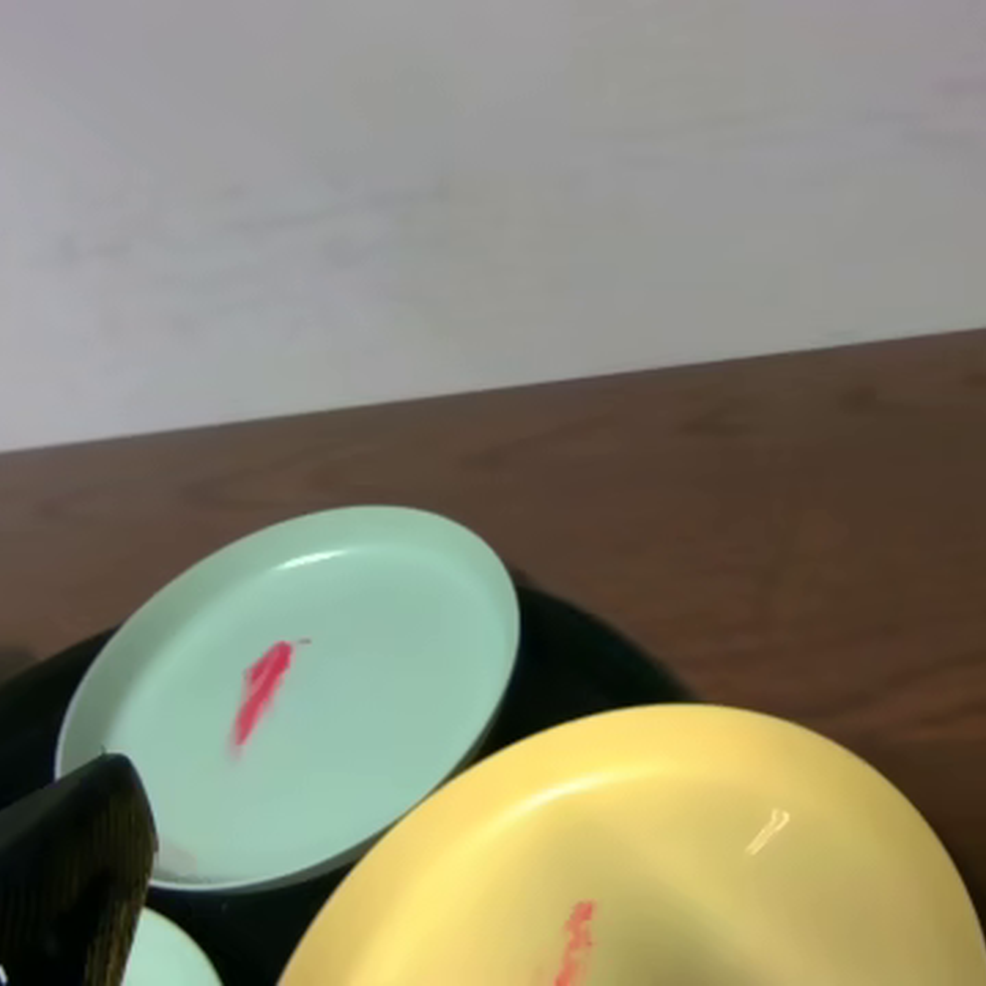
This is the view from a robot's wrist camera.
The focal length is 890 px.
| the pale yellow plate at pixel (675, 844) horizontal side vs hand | right |
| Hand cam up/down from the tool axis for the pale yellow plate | down |
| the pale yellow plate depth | 10 inches |
